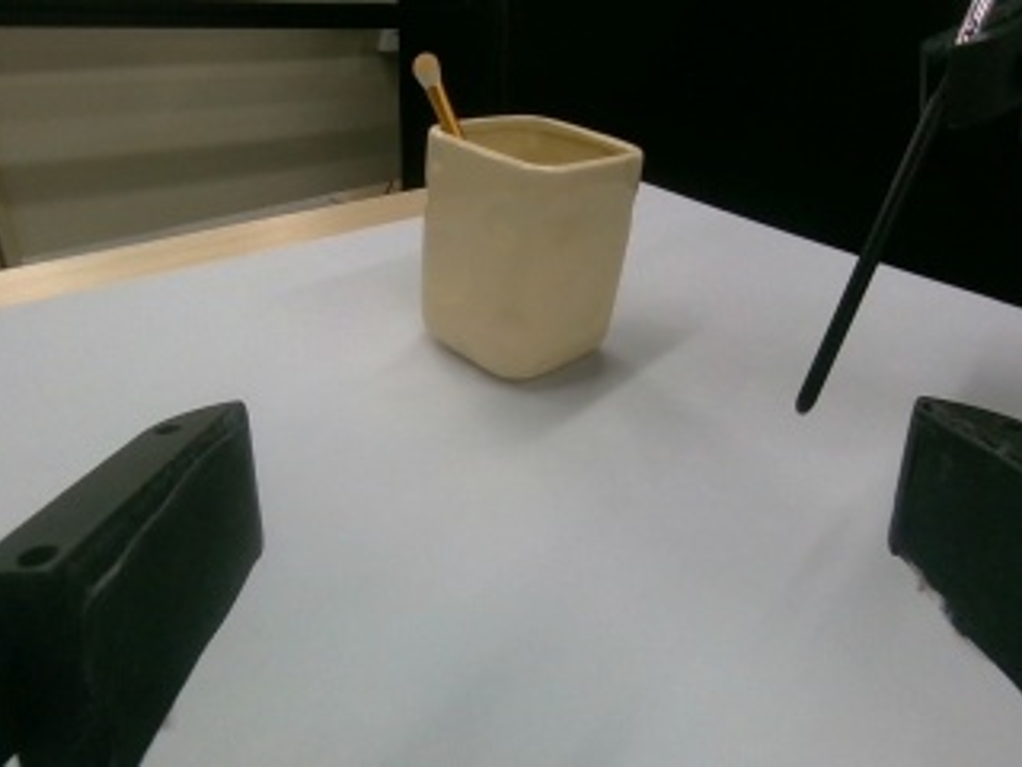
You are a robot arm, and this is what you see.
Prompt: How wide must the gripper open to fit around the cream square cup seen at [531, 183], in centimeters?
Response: My estimate is 9.9 cm.

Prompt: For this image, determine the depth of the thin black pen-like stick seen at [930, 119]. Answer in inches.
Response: The depth is 7.9 in.

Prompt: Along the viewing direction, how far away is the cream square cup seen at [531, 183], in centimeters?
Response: Close to 28.9 cm.

